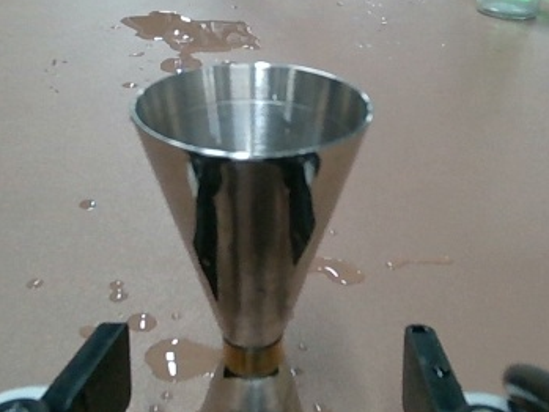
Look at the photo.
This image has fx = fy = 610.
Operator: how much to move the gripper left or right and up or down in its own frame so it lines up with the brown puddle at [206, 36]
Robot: left 8.1 cm, then up 12.1 cm
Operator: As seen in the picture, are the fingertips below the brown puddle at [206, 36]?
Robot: yes
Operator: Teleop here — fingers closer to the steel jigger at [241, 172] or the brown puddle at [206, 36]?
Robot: steel jigger
